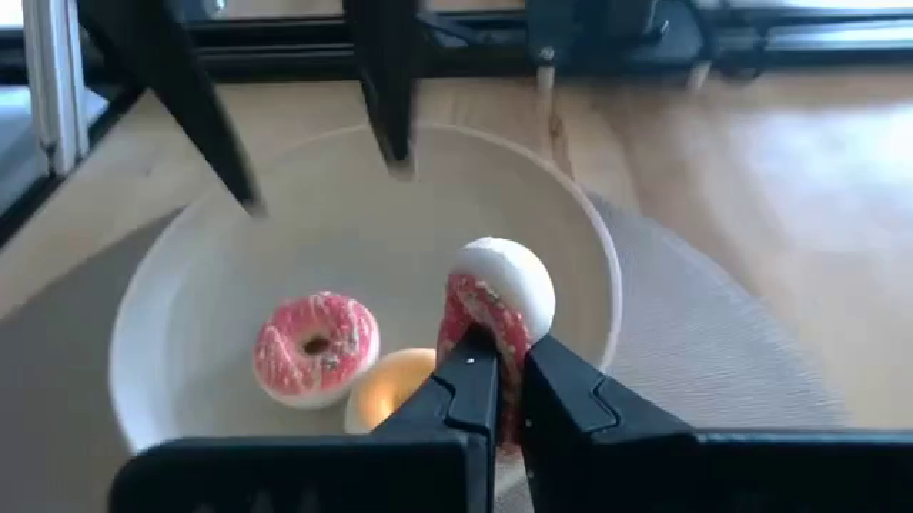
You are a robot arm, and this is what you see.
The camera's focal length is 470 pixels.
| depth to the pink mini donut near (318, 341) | 18.9 centimetres. |
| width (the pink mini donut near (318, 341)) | 4.9 centimetres. |
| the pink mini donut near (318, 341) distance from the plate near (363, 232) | 7.4 centimetres. |
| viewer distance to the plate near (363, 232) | 24.6 centimetres. |
